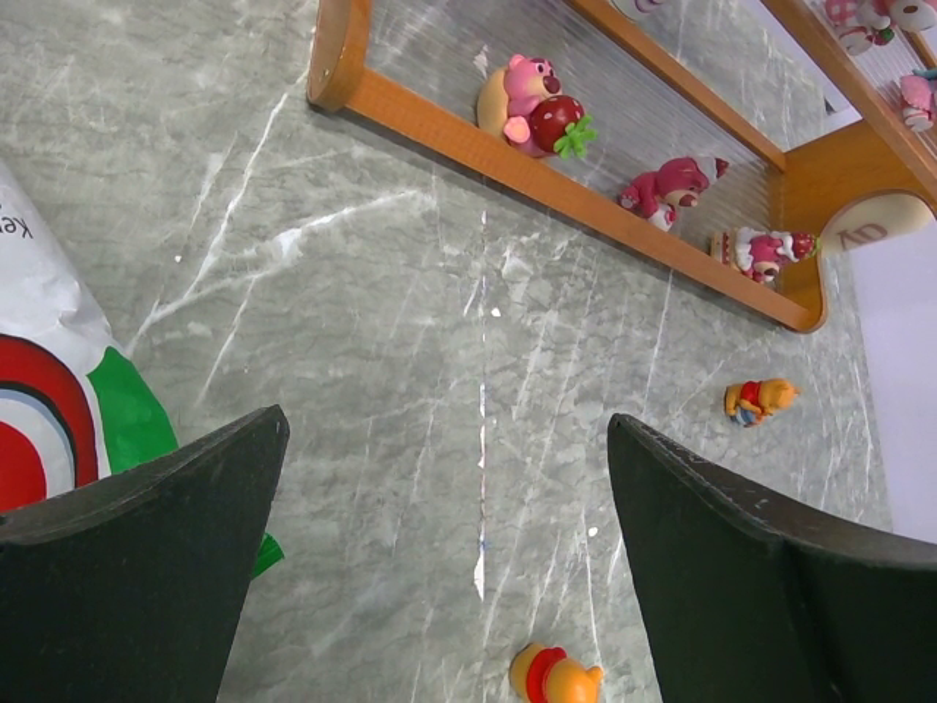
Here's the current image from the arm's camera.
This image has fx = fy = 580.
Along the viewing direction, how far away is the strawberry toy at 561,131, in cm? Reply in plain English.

In camera coordinates, the strawberry toy at 561,131 has a depth of 30.9 cm.

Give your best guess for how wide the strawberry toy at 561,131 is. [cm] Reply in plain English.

The width across the strawberry toy at 561,131 works out to 3.5 cm.

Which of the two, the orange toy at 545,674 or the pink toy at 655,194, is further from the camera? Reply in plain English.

Depth comparison of the orange toy at 545,674 and the pink toy at 655,194: the farther is the pink toy.

